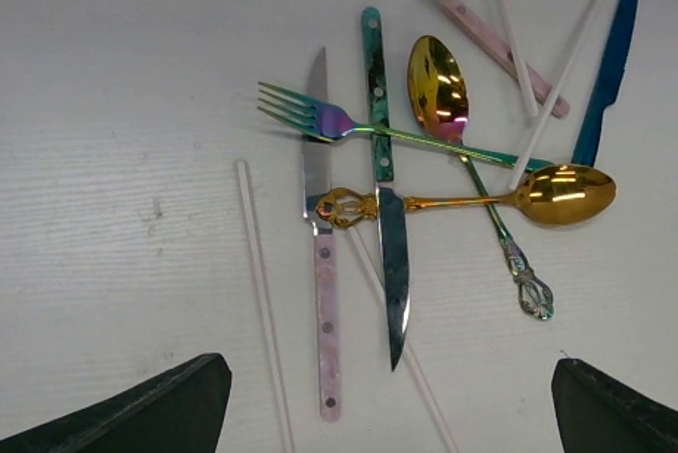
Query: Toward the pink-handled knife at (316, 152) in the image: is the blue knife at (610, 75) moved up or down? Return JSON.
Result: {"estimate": "down"}
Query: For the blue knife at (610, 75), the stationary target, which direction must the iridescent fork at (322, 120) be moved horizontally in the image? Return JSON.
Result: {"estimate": "right"}
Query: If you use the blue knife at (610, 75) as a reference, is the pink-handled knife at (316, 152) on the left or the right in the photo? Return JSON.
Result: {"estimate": "left"}
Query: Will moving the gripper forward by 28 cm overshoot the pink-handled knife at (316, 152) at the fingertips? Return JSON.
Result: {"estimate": true}
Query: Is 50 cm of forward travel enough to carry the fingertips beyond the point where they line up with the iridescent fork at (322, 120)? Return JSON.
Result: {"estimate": true}
